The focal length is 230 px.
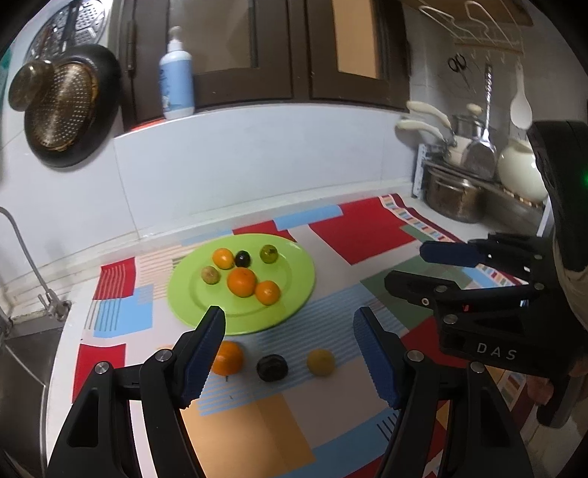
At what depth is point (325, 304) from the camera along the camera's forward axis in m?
0.29

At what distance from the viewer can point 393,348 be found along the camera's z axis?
0.08 meters

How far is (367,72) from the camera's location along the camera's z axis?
0.48m

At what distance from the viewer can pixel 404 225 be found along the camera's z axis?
1.554 feet

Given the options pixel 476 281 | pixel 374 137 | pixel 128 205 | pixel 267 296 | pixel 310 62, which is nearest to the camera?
pixel 267 296

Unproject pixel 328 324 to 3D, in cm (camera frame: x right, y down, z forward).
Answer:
(4.3, 10.2, 26.3)

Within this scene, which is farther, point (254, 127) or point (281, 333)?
point (254, 127)

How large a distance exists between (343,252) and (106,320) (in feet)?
1.34

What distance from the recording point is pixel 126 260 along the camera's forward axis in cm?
36.0

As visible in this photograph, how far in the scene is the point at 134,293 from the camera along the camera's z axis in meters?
0.31

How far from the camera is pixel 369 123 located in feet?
1.56

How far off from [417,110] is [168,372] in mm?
622

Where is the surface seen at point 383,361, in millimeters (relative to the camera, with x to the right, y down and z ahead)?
(34, 45, 73)

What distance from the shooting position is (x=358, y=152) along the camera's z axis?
50.2cm

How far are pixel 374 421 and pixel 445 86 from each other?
2.704ft

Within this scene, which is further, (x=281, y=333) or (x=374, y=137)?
(x=374, y=137)

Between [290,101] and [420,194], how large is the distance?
44.3cm

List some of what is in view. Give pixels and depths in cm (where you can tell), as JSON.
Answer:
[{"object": "rack", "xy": [421, 170], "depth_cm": 56.0}, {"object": "pan", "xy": [63, 107]}, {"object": "dark fruit", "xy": [271, 367], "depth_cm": 19.2}, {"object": "soap bottle", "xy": [176, 88], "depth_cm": 29.5}, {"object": "green plate", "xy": [292, 292], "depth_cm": 29.3}, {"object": "yellow fruit", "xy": [320, 362], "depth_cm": 19.7}]
